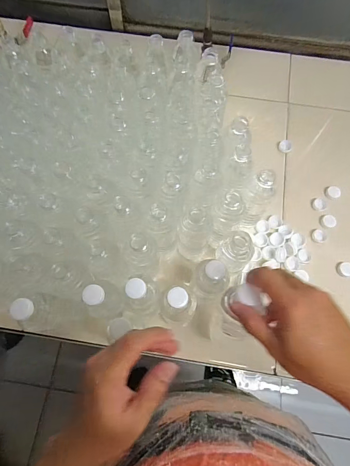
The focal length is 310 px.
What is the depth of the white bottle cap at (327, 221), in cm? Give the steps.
Edge pixels: (319, 221), (336, 221)
Actual size: about 3.5 cm
Size in pixels = 336 - 319 = 17 px
Depth = focal length * actual size / size in pixels = 310 * 3.5 / 17 = 63.8 cm
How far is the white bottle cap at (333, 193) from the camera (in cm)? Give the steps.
Edge pixels: (324, 192), (341, 192)
Actual size: about 3.5 cm
Size in pixels = 341 - 324 = 17 px
Depth = focal length * actual size / size in pixels = 310 * 3.5 / 17 = 63.8 cm
